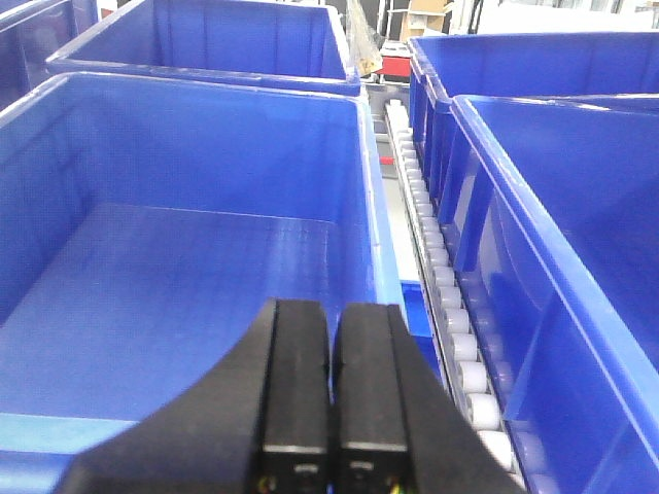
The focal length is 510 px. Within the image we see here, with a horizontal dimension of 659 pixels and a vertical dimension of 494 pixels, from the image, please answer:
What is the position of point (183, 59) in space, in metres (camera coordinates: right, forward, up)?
(-0.258, 0.988, 0.321)

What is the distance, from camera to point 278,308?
116 mm

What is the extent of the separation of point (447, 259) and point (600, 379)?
33.0cm

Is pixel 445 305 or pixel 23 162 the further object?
pixel 445 305

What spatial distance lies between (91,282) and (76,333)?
0.069 meters

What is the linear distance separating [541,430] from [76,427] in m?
0.309

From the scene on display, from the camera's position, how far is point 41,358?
1.376 ft

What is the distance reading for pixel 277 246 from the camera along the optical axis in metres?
0.573

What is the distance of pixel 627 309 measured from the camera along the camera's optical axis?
540 mm

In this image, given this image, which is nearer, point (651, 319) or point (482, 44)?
point (651, 319)

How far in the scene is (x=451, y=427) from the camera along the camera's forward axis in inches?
3.11

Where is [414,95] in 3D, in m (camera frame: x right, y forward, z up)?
(0.169, 0.879, 0.224)

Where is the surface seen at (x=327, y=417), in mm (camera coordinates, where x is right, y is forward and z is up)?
(2, 84, -32)

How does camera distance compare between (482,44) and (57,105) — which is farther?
(482,44)

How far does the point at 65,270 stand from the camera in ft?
1.676

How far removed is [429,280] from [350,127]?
0.202m

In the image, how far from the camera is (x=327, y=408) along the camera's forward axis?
0.283ft

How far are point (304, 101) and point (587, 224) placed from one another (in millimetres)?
396

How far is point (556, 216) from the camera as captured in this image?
0.646m

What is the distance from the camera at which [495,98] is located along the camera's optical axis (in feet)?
1.922

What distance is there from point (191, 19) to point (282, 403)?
0.997m

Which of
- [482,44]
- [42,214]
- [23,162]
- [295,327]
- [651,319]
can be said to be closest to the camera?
[295,327]

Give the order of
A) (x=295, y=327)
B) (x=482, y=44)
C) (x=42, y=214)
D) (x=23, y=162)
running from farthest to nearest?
(x=482, y=44), (x=42, y=214), (x=23, y=162), (x=295, y=327)
